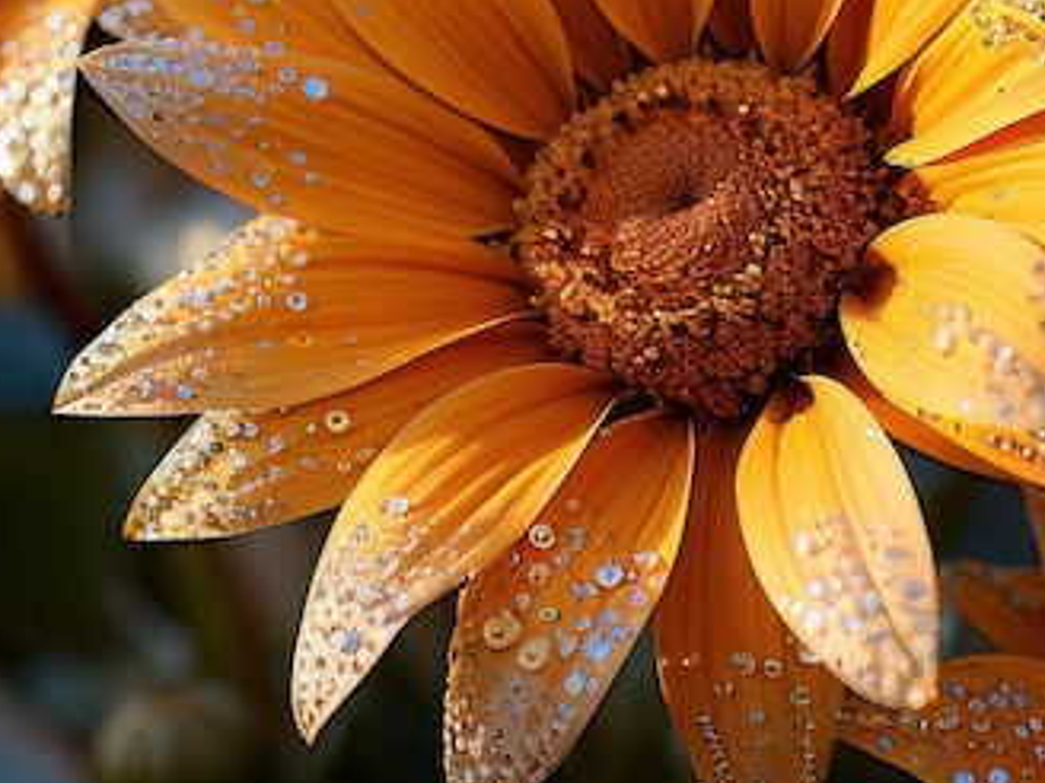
To grasp the wet petal @ (288, 323), the gripper must open about 1 cm.
The flower center disc @ (702, 230) has a width of 2 cm.
